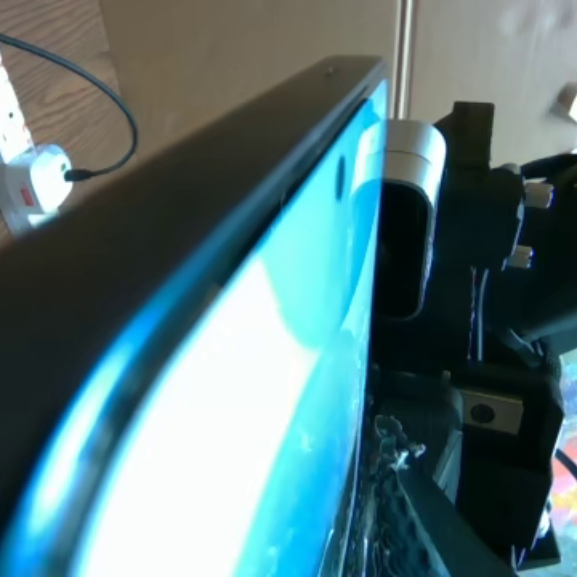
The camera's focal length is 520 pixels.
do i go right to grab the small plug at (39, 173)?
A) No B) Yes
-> A
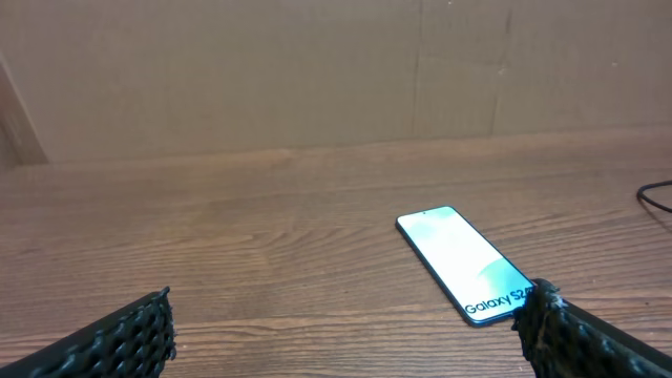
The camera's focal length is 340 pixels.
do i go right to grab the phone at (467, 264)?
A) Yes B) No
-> A
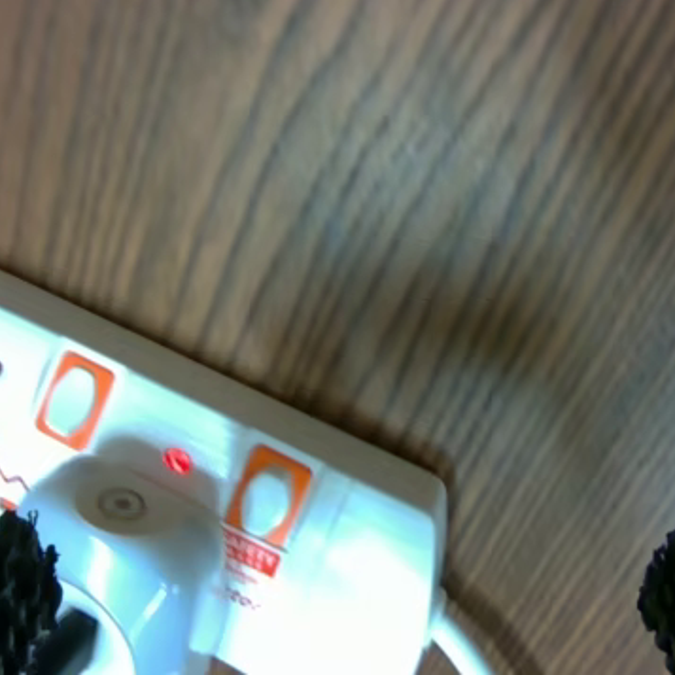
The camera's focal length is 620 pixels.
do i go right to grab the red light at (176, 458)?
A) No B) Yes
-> A
